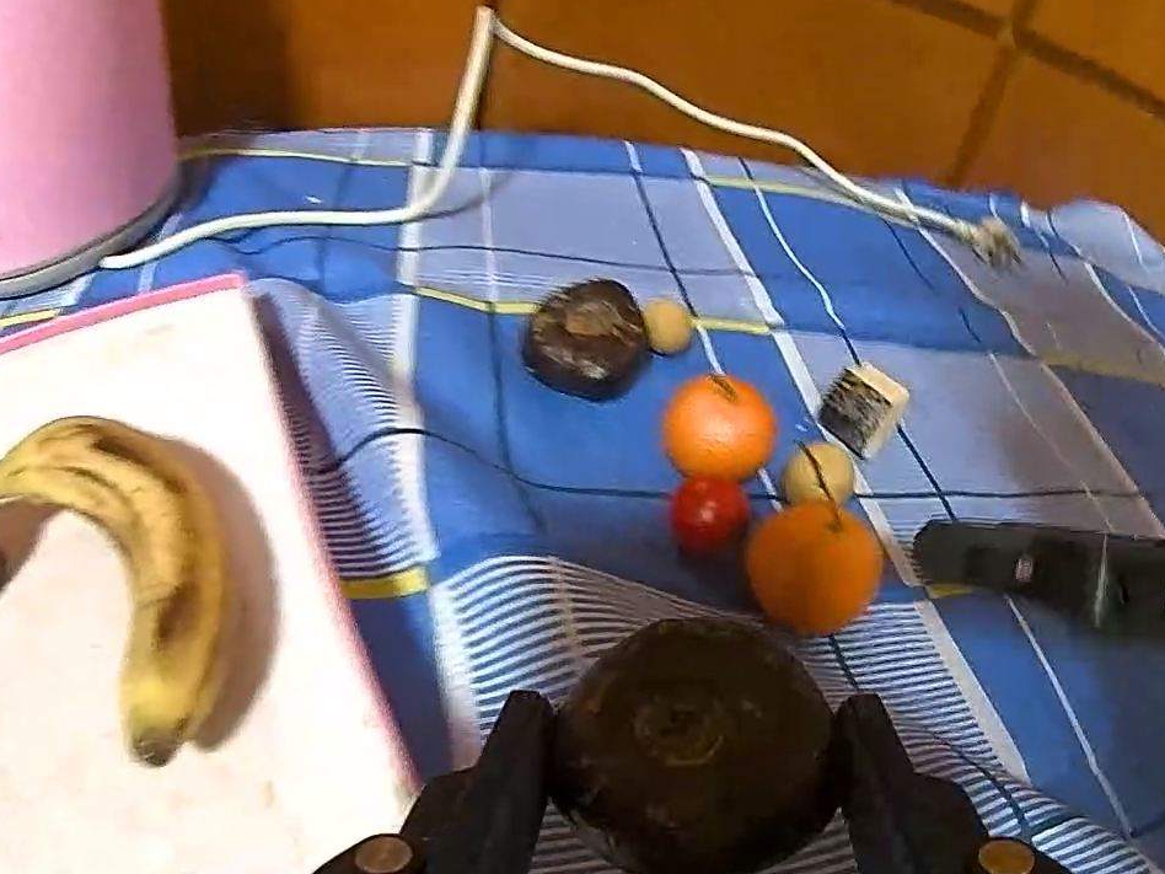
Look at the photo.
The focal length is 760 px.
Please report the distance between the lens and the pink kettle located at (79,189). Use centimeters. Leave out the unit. 23.2
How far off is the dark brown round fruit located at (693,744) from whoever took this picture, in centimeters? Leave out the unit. 10.3
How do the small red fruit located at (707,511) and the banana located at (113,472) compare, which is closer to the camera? banana
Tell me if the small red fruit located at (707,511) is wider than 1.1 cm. yes
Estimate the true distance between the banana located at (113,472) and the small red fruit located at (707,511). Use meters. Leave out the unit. 0.175
